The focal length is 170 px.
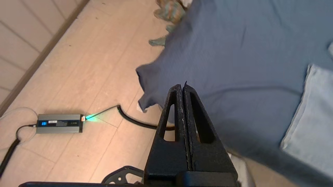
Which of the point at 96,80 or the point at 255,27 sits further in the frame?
the point at 96,80

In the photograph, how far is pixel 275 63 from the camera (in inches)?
20.44

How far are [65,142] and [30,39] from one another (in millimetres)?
686

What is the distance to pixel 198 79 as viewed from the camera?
1.635 feet

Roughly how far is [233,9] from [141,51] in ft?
2.72

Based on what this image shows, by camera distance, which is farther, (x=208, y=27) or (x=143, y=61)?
(x=143, y=61)

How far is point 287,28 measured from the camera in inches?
22.46

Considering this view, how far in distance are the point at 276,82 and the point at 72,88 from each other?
46.72 inches

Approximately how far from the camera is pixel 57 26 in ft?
3.89

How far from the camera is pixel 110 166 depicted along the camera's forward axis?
3.559 feet

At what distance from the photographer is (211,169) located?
71mm

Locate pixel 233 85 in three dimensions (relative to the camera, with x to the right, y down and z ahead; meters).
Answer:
(0.193, -0.029, 0.491)

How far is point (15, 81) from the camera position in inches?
43.65

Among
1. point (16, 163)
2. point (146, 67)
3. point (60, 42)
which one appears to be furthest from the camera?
point (60, 42)

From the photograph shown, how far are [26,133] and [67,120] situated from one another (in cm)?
29.8

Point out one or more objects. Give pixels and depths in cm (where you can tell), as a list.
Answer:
- wooden floor (91, 65): 121.7 cm
- bed (234, 39): 52.6 cm
- grey power box (59, 123): 102.7 cm
- cable (134, 120)

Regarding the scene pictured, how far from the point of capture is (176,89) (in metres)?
0.12

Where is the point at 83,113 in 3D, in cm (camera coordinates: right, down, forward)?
(-56.1, 12.6, 113.8)
